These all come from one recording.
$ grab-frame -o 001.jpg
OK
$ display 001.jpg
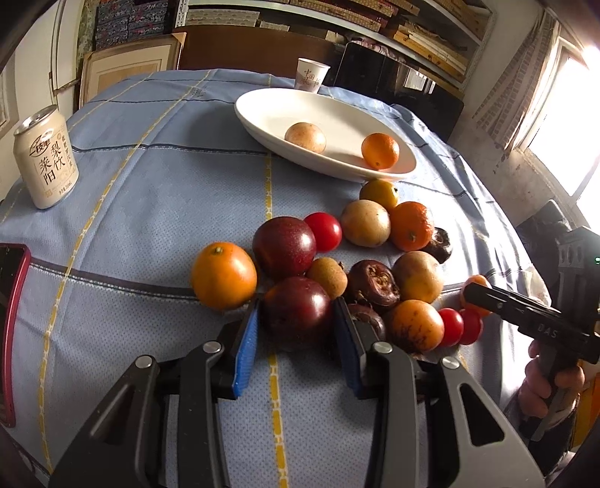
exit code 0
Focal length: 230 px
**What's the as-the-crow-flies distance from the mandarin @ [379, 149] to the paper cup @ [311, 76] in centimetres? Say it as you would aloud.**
Thirty centimetres.

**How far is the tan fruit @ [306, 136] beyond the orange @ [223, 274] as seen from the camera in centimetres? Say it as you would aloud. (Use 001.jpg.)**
Eleven centimetres.

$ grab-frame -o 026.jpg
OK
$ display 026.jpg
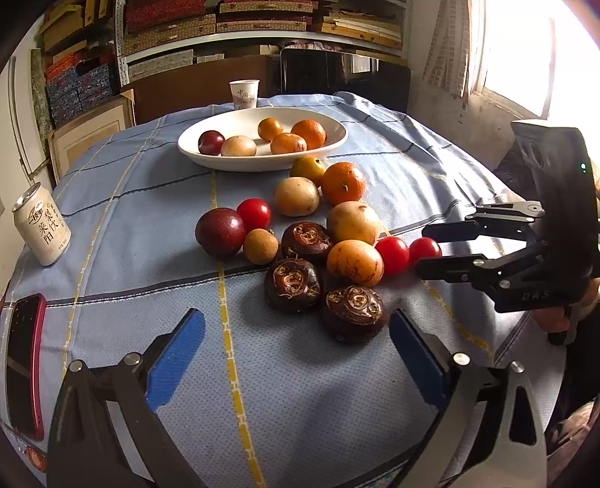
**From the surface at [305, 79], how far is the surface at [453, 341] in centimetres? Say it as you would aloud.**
One hundred forty-one centimetres.

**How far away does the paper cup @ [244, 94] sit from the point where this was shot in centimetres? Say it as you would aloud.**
Forty-five centimetres.

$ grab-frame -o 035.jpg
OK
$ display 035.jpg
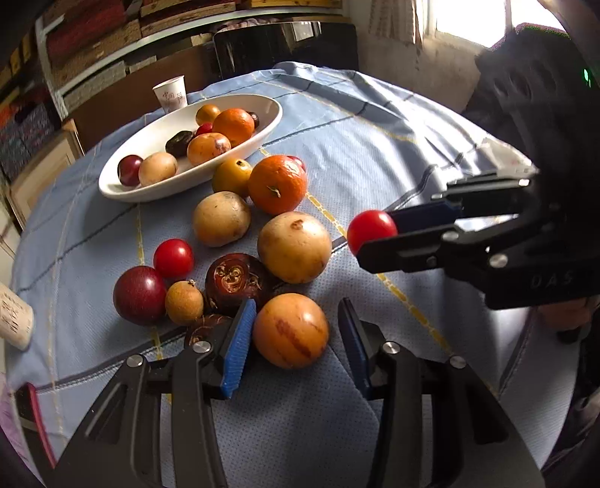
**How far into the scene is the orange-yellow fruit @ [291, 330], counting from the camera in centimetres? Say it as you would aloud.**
Ten centimetres.

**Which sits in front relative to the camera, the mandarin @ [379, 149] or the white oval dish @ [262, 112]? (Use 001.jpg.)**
The mandarin.

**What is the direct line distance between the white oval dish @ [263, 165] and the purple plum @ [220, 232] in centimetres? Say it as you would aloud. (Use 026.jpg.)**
Eleven centimetres.

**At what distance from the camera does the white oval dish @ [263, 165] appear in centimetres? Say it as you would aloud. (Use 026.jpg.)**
Twenty-four centimetres.

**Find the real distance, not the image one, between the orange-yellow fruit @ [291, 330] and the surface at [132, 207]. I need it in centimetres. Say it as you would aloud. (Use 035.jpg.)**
Twenty-three centimetres.

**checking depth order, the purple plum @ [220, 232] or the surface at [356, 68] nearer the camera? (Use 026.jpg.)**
The purple plum @ [220, 232].

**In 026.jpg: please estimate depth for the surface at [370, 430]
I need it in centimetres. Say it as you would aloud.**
Nine centimetres.

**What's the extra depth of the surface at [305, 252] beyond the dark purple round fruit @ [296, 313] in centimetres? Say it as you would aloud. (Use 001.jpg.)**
Three centimetres.

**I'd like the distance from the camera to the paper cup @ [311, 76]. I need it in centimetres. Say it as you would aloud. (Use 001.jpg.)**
Forty centimetres.

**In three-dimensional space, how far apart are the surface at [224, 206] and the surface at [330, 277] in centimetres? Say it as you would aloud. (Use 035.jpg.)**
Nine centimetres.

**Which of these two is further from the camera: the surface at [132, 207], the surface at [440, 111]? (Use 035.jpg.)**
The surface at [440, 111].

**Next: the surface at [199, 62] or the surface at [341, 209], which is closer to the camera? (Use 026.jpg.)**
The surface at [341, 209].

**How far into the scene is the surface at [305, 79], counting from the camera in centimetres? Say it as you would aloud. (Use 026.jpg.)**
One hundred eight centimetres.

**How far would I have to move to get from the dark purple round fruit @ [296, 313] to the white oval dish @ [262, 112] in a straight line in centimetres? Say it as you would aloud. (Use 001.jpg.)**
Twenty-nine centimetres.

